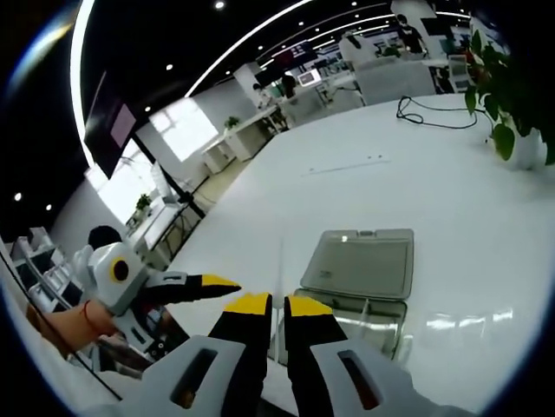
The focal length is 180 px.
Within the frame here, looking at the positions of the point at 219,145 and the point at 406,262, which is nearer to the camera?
the point at 406,262

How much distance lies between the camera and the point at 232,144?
3796 mm

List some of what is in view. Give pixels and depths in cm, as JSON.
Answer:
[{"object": "divider", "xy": [279, 261], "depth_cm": 37.9}, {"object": "box", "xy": [381, 326], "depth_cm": 18.4}]

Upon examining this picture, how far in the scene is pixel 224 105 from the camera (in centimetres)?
522.0

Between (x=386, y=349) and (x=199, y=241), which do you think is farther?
(x=199, y=241)

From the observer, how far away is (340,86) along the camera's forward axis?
1971 mm

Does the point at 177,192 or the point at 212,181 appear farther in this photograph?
the point at 212,181

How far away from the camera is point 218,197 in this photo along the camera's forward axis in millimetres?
3295

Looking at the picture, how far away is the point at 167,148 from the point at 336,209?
5178mm

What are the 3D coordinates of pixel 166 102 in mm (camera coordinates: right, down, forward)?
(-3273, -3258, 3953)

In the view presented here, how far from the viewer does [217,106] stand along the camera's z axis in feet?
16.664

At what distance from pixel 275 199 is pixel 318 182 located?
0.484ft

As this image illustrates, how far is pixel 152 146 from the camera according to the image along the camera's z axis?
12.587 ft

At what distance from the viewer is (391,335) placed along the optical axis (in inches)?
6.52

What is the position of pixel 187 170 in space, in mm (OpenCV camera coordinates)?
(-2509, -1167, 4582)

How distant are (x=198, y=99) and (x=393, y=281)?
20.938 ft

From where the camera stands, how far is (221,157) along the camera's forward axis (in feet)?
15.246

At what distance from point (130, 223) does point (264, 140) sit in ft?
11.566
